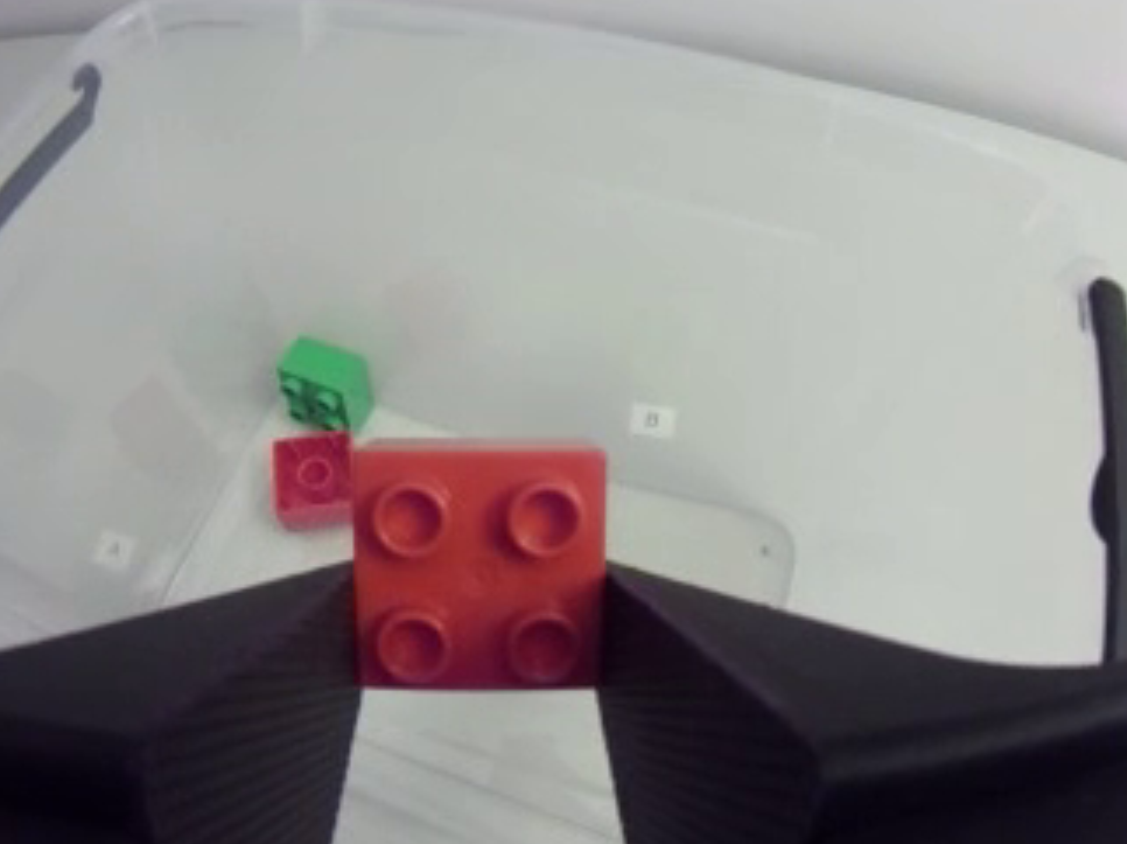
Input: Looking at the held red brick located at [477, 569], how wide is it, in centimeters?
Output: 3.1 cm
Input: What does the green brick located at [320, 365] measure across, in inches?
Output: 1.5 in
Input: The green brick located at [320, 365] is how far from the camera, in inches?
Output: 12.2 in
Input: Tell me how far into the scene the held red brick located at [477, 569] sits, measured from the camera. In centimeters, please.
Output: 9.6 cm
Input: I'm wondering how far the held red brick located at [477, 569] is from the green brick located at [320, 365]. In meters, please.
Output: 0.226 m
